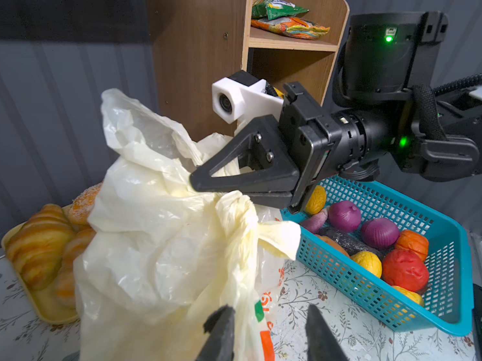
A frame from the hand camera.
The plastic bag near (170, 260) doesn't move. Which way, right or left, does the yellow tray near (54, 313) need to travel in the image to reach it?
Right
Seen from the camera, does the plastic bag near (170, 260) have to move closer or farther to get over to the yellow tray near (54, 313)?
Farther
